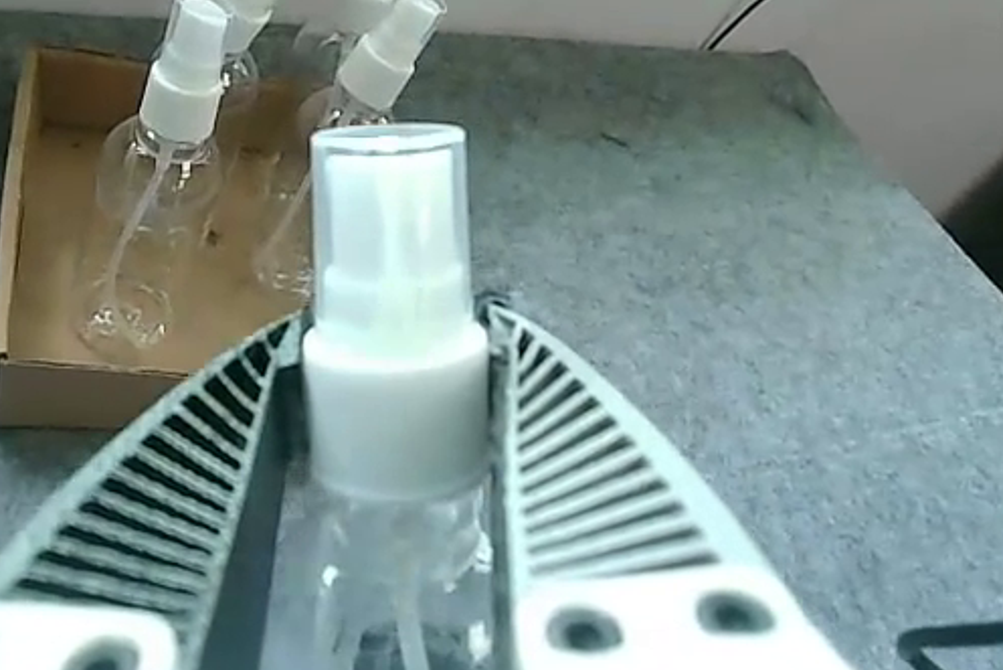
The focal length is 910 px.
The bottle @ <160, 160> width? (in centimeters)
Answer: 4.1 centimetres.
